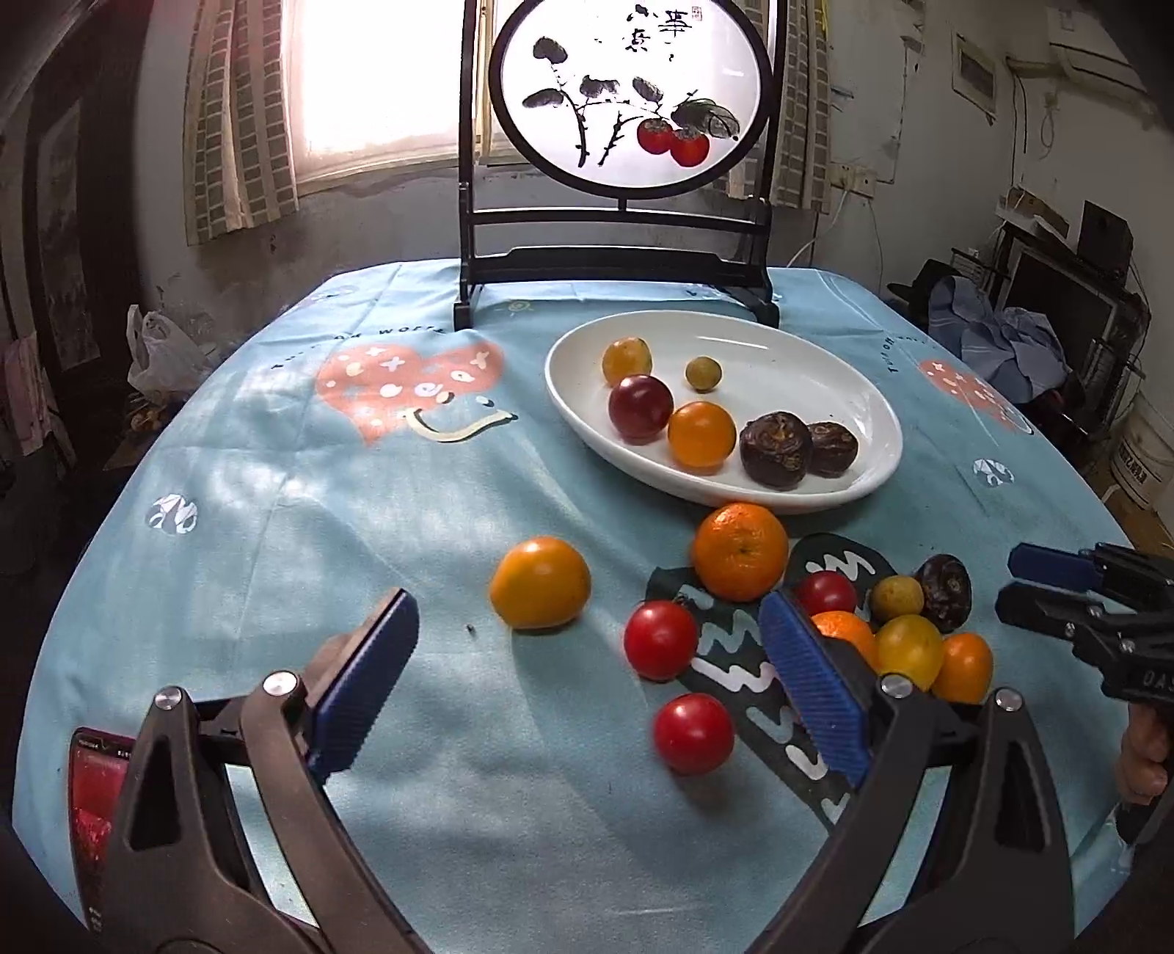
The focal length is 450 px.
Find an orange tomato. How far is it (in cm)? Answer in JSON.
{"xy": [539, 583], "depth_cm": 17.2}
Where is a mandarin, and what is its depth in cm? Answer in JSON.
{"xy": [741, 550], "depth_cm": 18.3}
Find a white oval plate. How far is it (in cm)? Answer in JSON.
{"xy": [800, 352], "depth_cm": 36.7}
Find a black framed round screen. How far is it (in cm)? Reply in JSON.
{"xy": [631, 95], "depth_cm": 36.0}
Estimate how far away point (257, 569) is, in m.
0.187
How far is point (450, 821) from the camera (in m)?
0.116
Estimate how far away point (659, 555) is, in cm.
21.8
